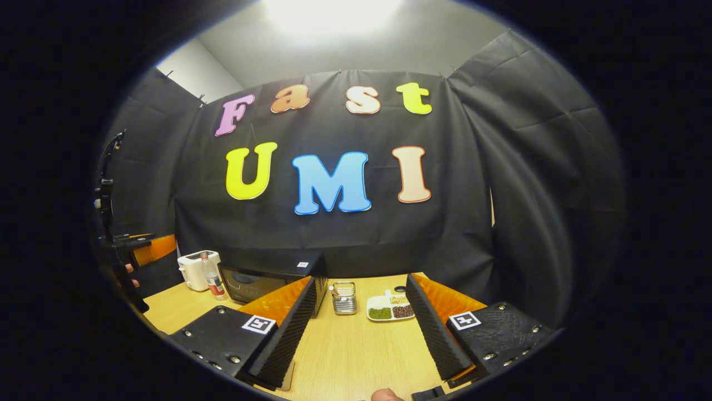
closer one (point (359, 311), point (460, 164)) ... point (359, 311)
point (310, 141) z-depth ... 29.4 in
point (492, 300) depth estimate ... 22.7 in
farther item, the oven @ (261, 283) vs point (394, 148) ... point (394, 148)
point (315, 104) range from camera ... 30.2 in
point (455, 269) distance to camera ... 26.4 in
